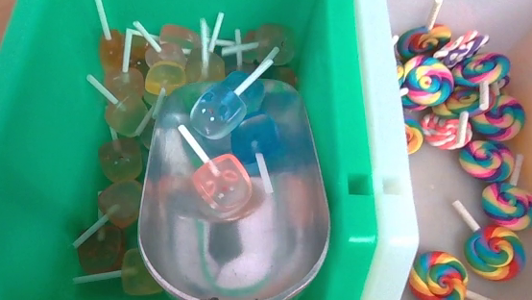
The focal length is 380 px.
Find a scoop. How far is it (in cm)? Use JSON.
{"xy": [262, 255], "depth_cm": 11.2}
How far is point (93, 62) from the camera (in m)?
0.179
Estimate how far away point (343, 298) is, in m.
0.113
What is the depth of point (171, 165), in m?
0.134
